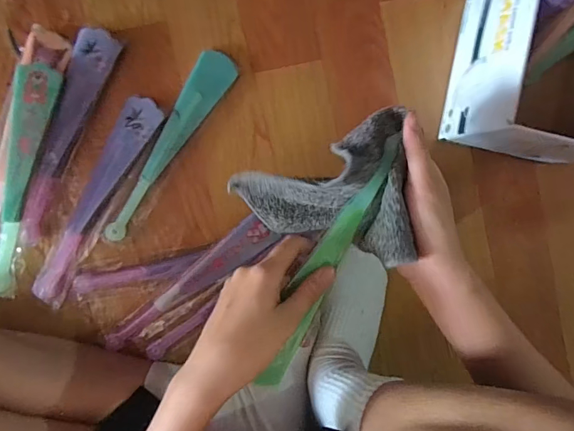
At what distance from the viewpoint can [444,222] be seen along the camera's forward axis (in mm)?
311

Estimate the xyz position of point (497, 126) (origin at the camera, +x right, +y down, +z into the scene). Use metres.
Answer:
(0.208, -0.088, 0.397)

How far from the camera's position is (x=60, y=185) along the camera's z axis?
43.0 centimetres

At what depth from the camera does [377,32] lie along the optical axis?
0.473 metres

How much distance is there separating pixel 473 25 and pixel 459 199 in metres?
0.203

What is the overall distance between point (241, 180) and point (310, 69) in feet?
0.639

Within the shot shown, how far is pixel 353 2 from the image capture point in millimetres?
464

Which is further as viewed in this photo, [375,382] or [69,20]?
[69,20]

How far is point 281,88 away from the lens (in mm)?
462

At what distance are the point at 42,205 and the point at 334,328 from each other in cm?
34.1

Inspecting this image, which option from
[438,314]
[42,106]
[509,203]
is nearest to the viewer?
[438,314]

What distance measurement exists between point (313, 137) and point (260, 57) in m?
0.107

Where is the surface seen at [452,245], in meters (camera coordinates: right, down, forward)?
(0.127, 0.023, 0.308)

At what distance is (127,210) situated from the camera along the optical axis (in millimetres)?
436

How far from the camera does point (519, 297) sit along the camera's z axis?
1.739 feet

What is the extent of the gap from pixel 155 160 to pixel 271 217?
0.522 ft

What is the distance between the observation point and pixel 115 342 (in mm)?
443

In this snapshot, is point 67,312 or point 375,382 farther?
point 67,312

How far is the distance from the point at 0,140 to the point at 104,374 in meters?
0.262

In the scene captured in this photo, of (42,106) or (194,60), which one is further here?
(194,60)

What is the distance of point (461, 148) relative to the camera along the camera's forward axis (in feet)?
1.643

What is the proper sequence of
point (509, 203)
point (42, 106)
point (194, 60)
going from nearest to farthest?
1. point (42, 106)
2. point (194, 60)
3. point (509, 203)

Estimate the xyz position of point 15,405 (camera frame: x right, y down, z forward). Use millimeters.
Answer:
(-247, 173, 365)
